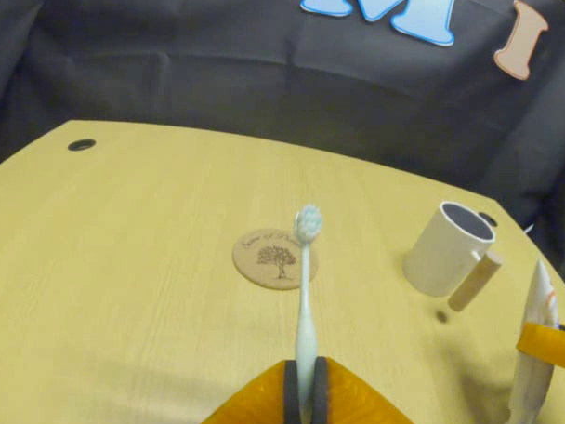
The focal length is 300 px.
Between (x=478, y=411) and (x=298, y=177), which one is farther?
(x=298, y=177)

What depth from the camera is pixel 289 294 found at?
29.8 centimetres

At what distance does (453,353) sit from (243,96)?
0.741 m

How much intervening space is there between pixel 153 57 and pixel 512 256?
39.98 inches

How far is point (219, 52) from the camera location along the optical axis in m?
0.642

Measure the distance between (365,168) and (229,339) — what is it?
22.03 inches

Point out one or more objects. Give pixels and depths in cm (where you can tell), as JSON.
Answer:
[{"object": "tube", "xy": [531, 389]}, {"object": "cup", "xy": [445, 247], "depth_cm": 30.7}, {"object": "light wooden table", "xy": [83, 292], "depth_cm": 23.8}, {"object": "round cork coaster", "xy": [271, 258], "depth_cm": 34.2}, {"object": "pale toothbrush", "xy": [306, 292]}]

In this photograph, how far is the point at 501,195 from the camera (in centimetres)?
77.2

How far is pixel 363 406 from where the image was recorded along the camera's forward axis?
8.6 cm

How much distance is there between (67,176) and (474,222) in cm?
65.1

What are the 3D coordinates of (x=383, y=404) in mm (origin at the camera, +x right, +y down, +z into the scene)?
(37, 83, 86)

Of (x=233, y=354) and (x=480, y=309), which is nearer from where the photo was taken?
(x=233, y=354)

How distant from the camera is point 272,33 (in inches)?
24.11

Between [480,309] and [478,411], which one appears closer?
[478,411]

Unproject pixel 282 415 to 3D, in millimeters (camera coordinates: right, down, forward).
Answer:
(-2, 82, 83)

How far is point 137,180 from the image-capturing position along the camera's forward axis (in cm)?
44.9

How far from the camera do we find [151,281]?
0.274m

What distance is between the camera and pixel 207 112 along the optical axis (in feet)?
2.398
